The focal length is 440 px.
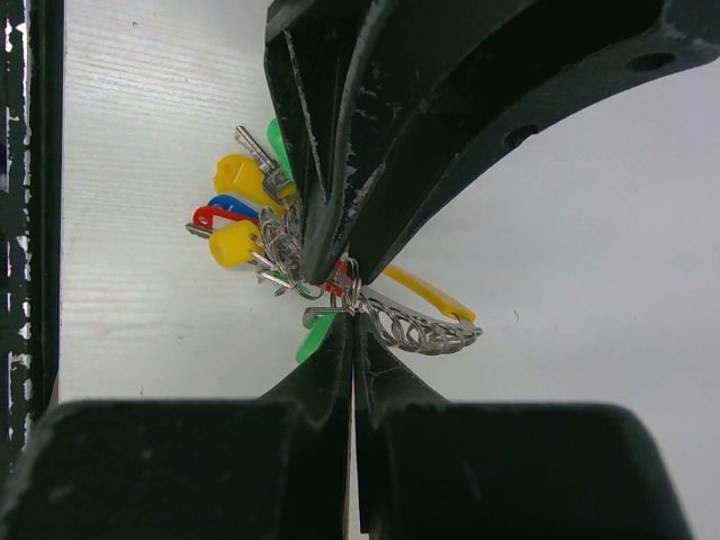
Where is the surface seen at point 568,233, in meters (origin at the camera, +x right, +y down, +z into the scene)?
(0.163, -0.030, 0.342)

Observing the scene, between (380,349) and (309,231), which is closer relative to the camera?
(380,349)

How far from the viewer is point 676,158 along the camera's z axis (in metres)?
0.365

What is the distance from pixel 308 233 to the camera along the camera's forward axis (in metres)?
0.147

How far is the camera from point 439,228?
308 mm

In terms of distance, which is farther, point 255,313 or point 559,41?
point 255,313

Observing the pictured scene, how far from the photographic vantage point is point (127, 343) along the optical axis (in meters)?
0.257

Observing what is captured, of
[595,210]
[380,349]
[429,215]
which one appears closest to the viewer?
[380,349]

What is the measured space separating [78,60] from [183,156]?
2.75 inches

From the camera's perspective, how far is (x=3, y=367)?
0.779ft

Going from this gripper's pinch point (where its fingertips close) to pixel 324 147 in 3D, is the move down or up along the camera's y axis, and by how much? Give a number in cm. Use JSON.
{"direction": "up", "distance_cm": 5.2}

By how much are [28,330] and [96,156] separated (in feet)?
0.335

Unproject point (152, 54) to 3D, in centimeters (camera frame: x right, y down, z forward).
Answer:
(-11.5, -12.0, 24.0)

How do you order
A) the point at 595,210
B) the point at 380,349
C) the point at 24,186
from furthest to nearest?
the point at 595,210 → the point at 24,186 → the point at 380,349

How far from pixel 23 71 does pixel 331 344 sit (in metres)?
0.233

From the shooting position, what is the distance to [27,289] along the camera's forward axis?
23.6 cm

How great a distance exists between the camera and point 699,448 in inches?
16.77

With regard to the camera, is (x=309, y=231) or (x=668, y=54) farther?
(x=309, y=231)

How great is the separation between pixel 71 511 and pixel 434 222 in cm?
29.0

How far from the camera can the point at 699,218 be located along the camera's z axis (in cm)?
38.2

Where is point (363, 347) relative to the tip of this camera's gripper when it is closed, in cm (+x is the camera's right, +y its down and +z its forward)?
(0.3, 0.2, -4.1)

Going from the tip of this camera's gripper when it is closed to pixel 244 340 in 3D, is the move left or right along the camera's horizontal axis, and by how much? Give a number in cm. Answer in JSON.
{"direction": "left", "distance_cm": 7.1}

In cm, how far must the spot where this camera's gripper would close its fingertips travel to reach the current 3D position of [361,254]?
2.4

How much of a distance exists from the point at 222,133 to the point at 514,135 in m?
0.197

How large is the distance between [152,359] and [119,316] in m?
0.032

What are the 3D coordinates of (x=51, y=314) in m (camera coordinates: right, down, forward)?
(-0.173, 0.024, 0.244)

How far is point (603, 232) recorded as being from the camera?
35.2 centimetres
